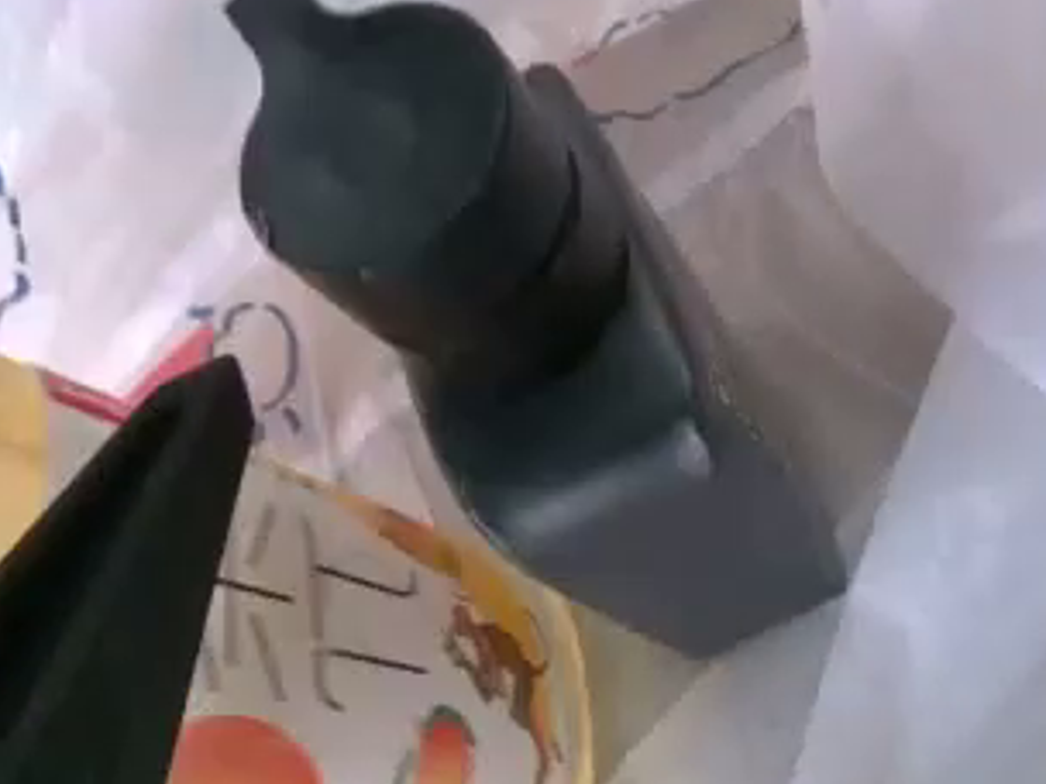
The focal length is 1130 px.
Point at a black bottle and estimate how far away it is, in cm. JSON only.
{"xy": [449, 208], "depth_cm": 10.2}
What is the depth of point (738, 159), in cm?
24.0
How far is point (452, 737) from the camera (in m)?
0.16
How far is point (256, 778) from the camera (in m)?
0.13
